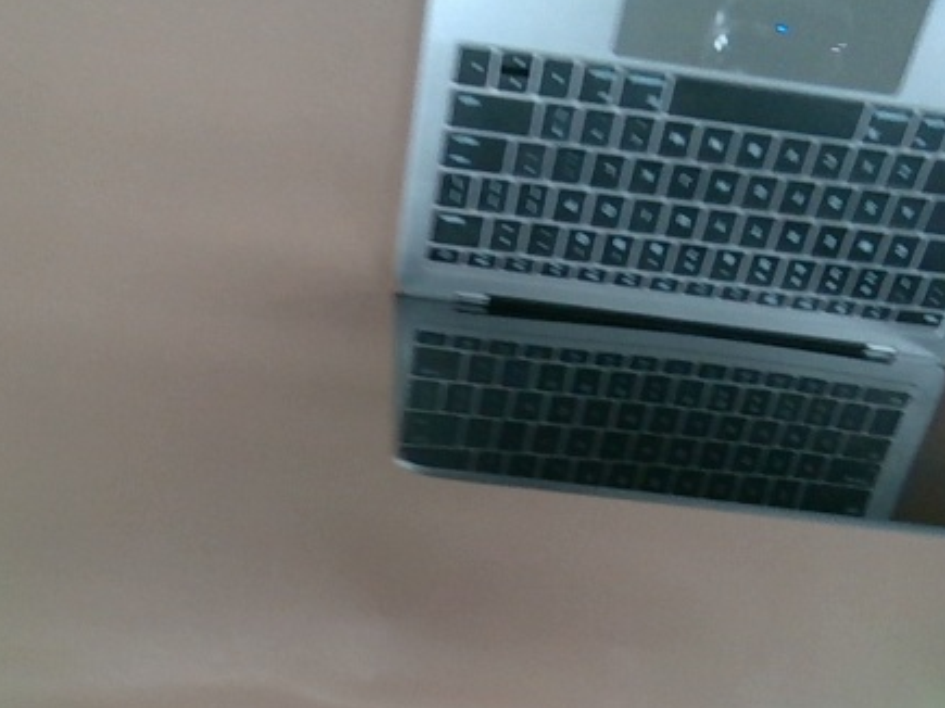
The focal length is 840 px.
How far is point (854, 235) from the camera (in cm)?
41.6
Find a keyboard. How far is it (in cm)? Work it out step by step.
Position in the image: (594, 172)
Endpoints: (713, 301), (742, 86)
Size in pixels = √((742 − 713)² + (301 − 86)²) = 217 px
Physical size ≈ 10.2 cm
Depth = focal length × physical size ÷ size in pixels = 840 × 10.2 ÷ 217 = 39.5 cm
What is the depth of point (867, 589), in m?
0.52
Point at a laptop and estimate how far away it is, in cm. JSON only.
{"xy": [728, 161], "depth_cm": 40.0}
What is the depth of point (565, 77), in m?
0.38
